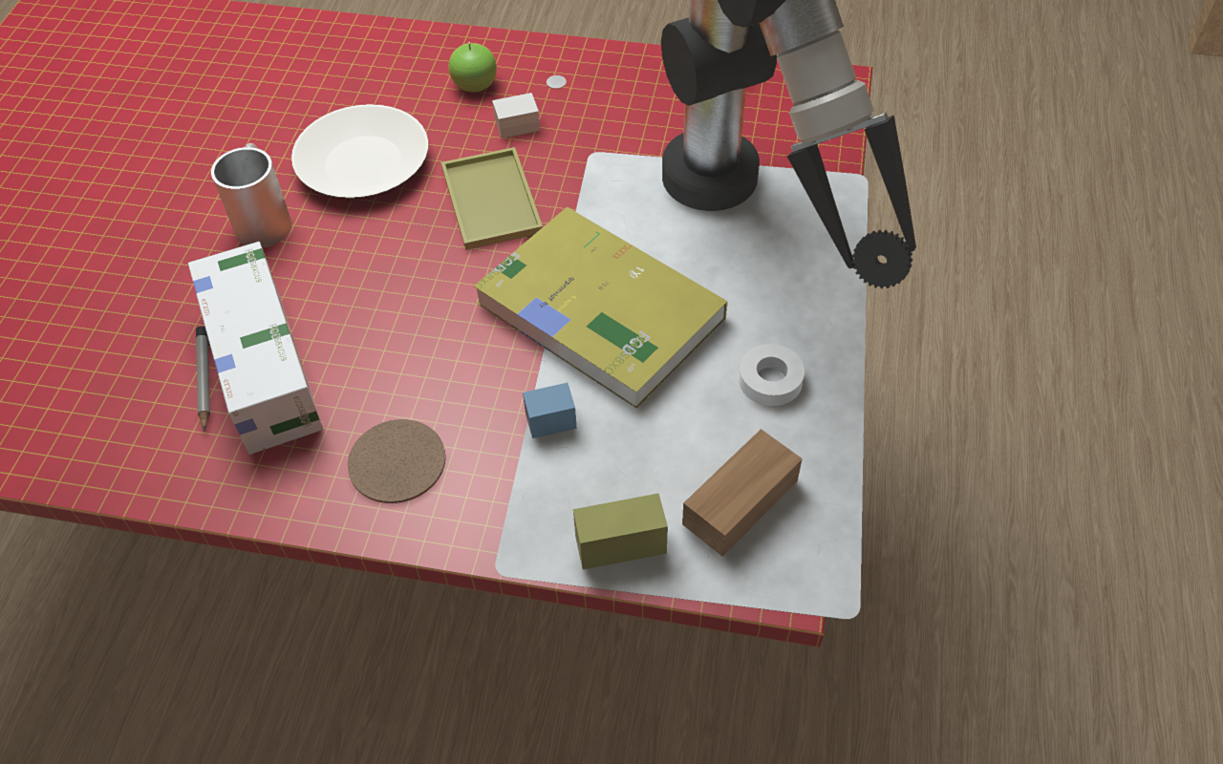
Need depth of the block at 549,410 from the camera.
It's 1.13 m away.
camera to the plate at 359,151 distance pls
Depth: 1.41 m.
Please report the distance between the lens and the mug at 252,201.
About 1.26 m.
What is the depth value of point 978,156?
Estimated at 2.47 m.
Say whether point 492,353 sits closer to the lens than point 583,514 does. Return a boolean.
False
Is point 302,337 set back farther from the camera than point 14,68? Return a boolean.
False
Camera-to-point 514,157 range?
It's roughly 1.39 m from the lens.
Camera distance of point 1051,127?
Maybe 2.52 m.
